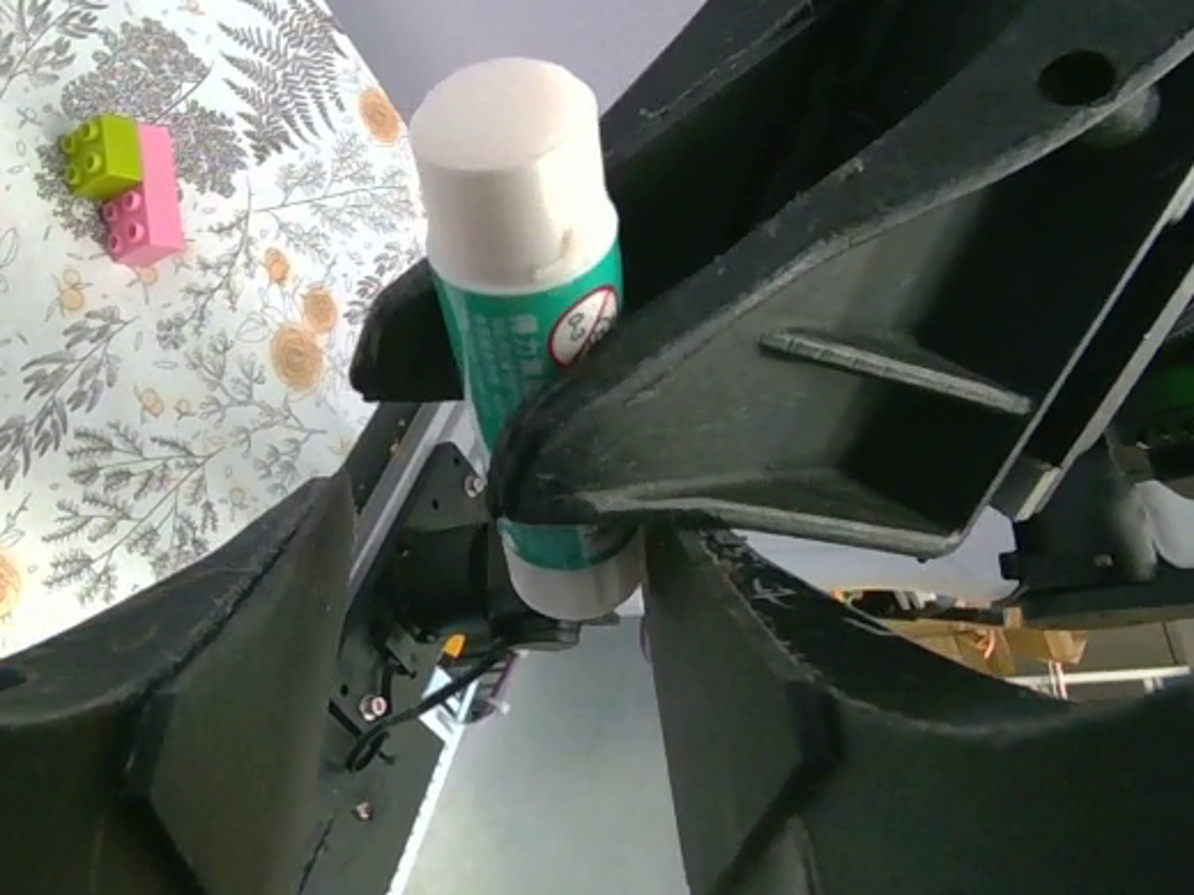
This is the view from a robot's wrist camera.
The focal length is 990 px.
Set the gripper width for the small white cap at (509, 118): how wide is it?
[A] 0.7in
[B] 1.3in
A
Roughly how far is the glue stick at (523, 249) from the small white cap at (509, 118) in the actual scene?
0.5in
